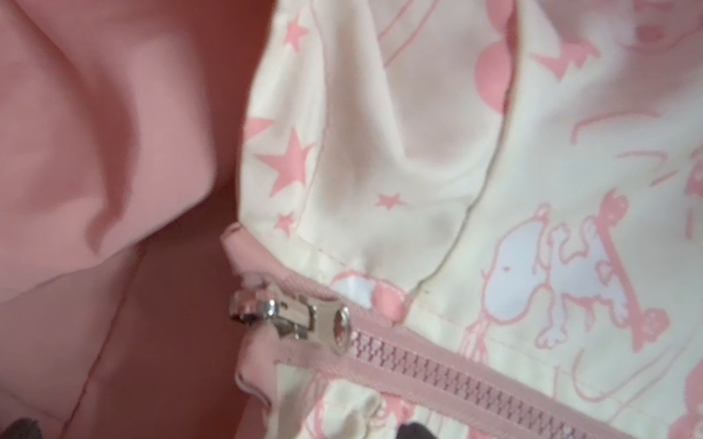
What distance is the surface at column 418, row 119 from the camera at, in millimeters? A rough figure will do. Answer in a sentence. It's roughly 114 mm from the lens.
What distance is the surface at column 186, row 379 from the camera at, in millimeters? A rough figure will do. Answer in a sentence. It's roughly 115 mm from the lens.
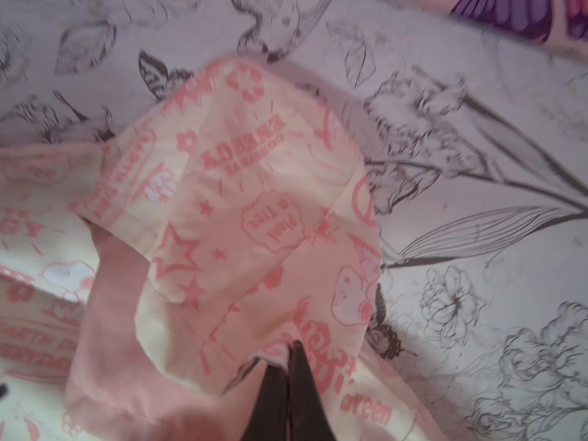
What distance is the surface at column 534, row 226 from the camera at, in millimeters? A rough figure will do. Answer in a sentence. It's roughly 232 mm from the lens.
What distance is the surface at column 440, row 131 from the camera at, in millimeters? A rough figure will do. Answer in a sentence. It's roughly 236 mm from the lens.
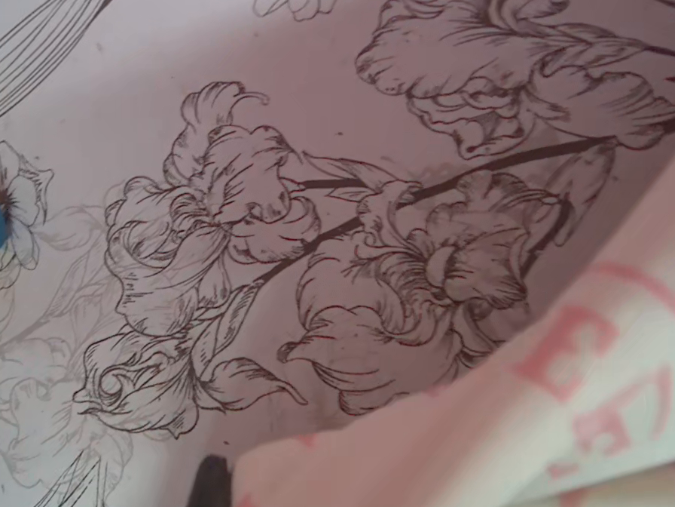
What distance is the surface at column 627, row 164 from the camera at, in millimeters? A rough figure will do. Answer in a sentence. It's roughly 212 mm from the lens.
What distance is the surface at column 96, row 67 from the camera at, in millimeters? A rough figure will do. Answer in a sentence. It's roughly 214 mm from the lens.
